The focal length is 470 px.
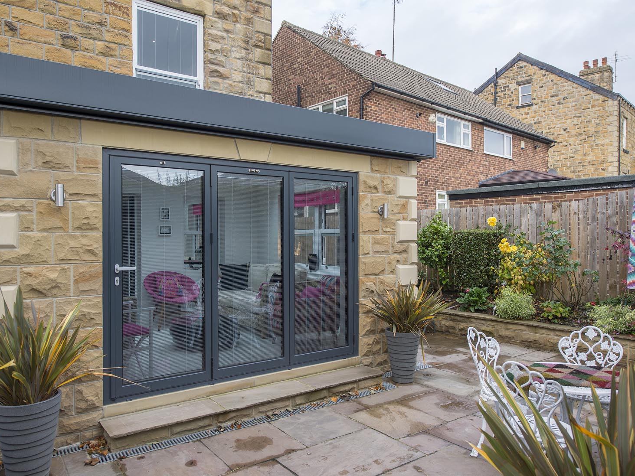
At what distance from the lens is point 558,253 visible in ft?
26.0

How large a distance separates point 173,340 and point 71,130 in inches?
82.9

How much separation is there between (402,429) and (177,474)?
2008mm

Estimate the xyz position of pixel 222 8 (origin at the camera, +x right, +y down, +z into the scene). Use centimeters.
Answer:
(-131, -317, 643)

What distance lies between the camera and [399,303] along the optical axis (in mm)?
5526

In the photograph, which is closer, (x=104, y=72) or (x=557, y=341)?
(x=104, y=72)

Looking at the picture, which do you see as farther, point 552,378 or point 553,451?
point 552,378

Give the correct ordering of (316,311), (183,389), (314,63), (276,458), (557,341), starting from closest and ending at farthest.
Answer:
1. (276,458)
2. (183,389)
3. (316,311)
4. (557,341)
5. (314,63)

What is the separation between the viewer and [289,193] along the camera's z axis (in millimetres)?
5267

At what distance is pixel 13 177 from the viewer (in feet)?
12.0

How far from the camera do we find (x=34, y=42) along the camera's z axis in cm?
509

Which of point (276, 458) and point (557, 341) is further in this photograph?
point (557, 341)

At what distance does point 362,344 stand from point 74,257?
11.3 feet

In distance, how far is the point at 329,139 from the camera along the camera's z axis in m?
5.31

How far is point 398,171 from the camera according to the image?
6.20 metres

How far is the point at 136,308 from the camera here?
169 inches

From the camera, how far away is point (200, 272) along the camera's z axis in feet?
15.3

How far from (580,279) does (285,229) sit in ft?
18.5

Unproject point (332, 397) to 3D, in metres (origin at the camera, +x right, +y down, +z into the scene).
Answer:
(0.16, 1.73, 5.08)

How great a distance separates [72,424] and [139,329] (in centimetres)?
93

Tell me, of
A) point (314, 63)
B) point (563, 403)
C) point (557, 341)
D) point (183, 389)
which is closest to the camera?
point (563, 403)

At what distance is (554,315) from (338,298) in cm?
407

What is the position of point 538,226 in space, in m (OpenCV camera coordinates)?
(4.05, -0.22, 8.71)
